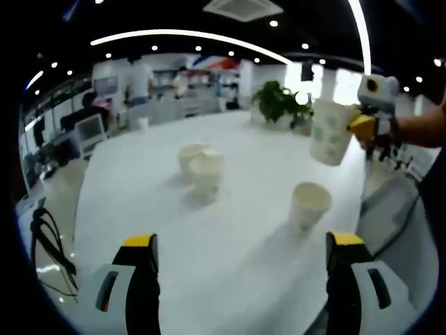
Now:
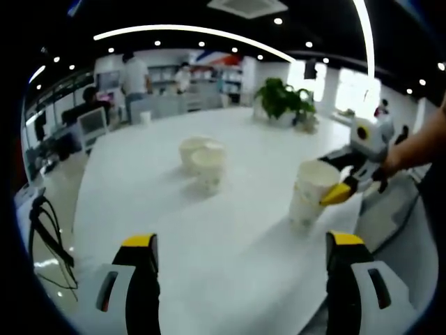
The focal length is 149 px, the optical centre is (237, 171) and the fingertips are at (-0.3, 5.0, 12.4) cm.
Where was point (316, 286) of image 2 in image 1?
[317, 289]
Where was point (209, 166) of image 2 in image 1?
[207, 174]
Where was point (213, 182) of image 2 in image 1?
[212, 190]
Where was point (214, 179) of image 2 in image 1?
[212, 186]
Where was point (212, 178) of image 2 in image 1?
[210, 186]
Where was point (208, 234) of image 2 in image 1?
[208, 242]
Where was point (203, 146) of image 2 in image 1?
[200, 154]
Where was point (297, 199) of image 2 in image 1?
[296, 204]
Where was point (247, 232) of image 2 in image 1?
[246, 239]
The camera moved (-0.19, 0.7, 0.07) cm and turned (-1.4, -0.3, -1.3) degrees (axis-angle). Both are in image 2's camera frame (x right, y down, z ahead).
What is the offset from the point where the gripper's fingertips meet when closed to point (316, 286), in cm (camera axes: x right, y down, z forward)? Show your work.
In image 1: (317, 289)
Lens distortion: too large to triangulate
Estimated depth ≈ 15.5 cm
Right of the camera ≈ 12.5 cm
Down from the camera ≈ 18.1 cm
From the fingertips = (right, down, depth) − fingertips = (12.5, 18.1, 15.5) − (-0.3, 5.0, 12.4) = (12.8, 13.1, 3.1) cm
If I closed now, would that point be between the fingertips? no
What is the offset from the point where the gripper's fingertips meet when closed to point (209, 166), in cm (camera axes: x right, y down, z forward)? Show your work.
In image 1: (207, 174)
Lens distortion: small
Corrected for the turn = (207, 174) rotated by (1.4, 0.3, 1.3) degrees = (208, 170)
Parallax in y = 170 − 166 = 4 px, too small to triangulate
Estimated depth ≈ 28.3 cm
Right of the camera = (x − centre x) × depth / focal length = (209 − 237) × 28.3 / 149 = -5.3 cm
Down from the camera = (y − centre y) × depth / focal length = (166 − 171) × 28.3 / 149 = -0.9 cm
From the fingertips = (right, down, depth) − fingertips = (-5.3, -0.9, 28.3) − (-0.3, 5.0, 12.4) = (-5.0, -5.9, 15.9) cm
If I closed now, would that point be between the fingertips? no
